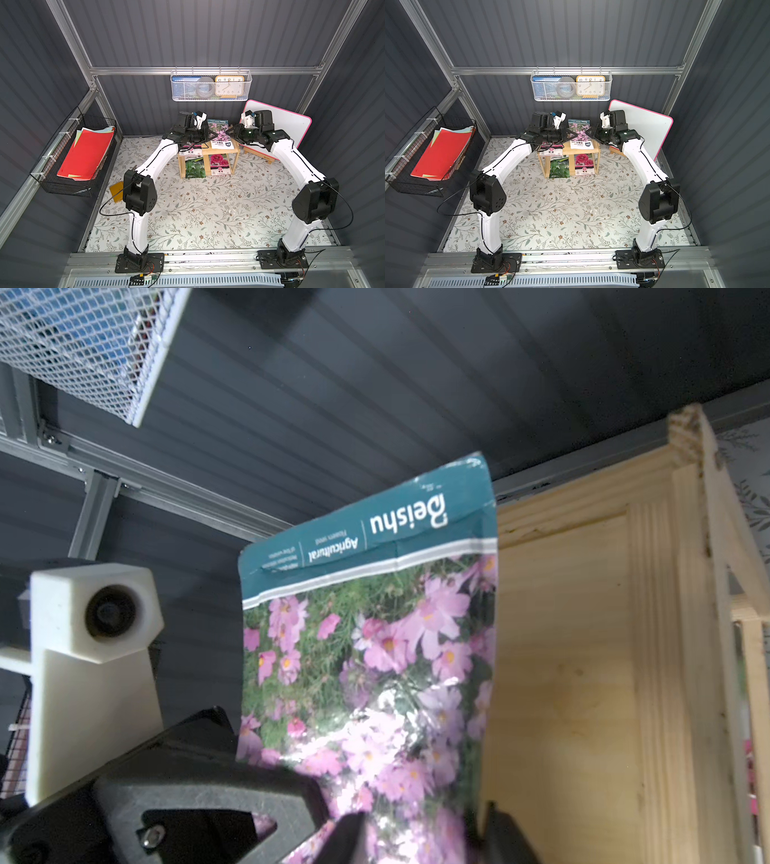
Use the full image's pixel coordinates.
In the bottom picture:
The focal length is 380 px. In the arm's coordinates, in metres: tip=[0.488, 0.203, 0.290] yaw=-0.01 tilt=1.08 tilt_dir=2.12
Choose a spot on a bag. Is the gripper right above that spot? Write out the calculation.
Bag: at (374, 650)
Where the gripper would land: (431, 833)
Offset right in the picture ≈ -0.016 m
Offset up in the picture ≈ 0.046 m
Picture right, in the arm's axes = (cos(yaw), sin(yaw)) = (cos(-0.01), sin(-0.01)) = (1.000, -0.010)
Picture up, in the arm's axes = (-sin(yaw), cos(yaw)) = (0.010, 1.000)
Move = offset right × picture right + offset up × picture up = -0.016 × (1.000, -0.010) + 0.046 × (0.010, 1.000) = (-0.016, 0.046) m
New position = tip + move = (0.488, 0.203) + (-0.016, 0.046) = (0.472, 0.249) m
Length of the move = √((-0.016)² + 0.046²) = 0.049 m
Lined up (within 0.02 m)? 0.049 ≥ 0.02, so no
